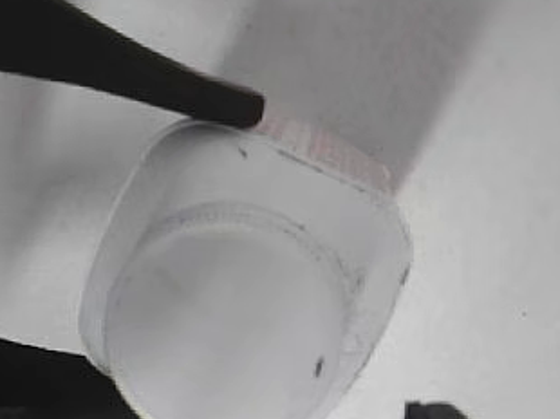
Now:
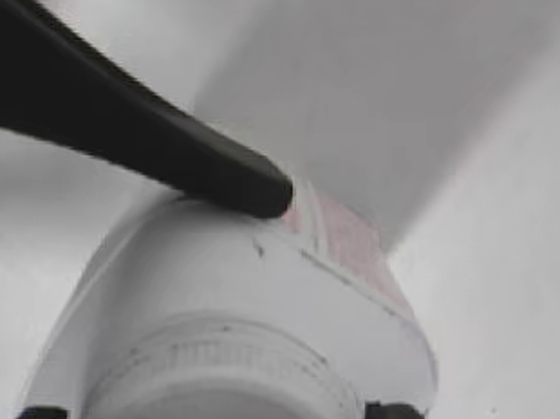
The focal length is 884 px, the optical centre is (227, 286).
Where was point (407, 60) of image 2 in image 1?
[388, 12]
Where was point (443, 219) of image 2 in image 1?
[445, 149]
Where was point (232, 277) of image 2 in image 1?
[221, 180]
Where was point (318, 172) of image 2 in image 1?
[327, 124]
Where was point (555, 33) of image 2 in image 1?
out of view
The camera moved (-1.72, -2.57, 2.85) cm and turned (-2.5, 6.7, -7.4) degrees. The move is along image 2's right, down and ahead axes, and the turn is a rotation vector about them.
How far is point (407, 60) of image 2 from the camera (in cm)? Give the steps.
Match in image 1: (388, 12)
Lens distortion: small
With the camera's turn undone = (388, 12) rotated by (2.5, -6.7, 7.4) degrees = (321, -9)
Disparity in x = 321 - 407 = -86 px
Pixels from centre = 321 - 227 = 94 px
Depth = (focal length × move right - pixels from centre × move ahead) / disparity = (884 × (-1.72) - 94 × 2.85) / (-86) = (-1520.48 - 267.9) / (-86) = -1788.38 / (-86) = 20.8 cm
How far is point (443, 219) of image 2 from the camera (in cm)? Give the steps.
Match in image 1: (445, 149)
Lens distortion: small
With the camera's turn undone = (445, 149) rotated by (2.5, -6.7, 7.4) degrees = (357, 135)
Disparity in x = 357 - 443 = -86 px
Pixels from centre = 357 - 227 = 130 px
Depth = (focal length × move right - pixels from centre × move ahead) / disparity = (884 × (-1.72) - 130 × 2.85) / (-86) = (-1520.48 - 370.5) / (-86) = -1890.98 / (-86) = 22.0 cm
